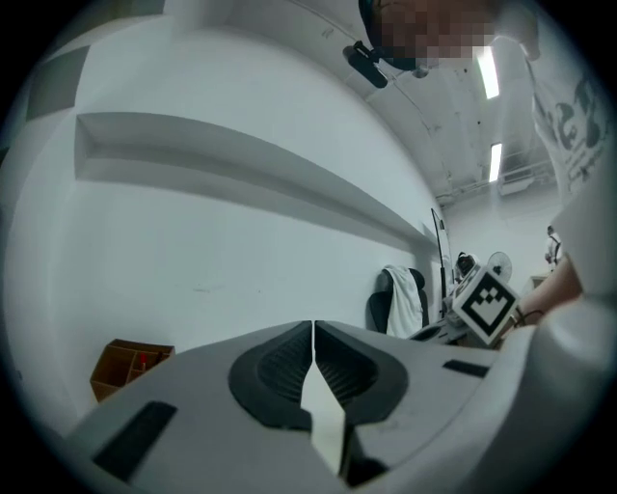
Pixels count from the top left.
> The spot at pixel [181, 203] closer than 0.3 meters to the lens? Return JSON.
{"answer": false}
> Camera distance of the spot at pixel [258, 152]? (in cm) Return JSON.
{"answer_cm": 42.0}
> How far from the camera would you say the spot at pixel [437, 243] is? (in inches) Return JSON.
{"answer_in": 67.5}
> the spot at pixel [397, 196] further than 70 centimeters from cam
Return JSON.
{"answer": true}
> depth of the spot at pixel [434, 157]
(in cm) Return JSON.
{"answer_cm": 204.4}
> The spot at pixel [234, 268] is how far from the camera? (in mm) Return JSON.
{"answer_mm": 420}
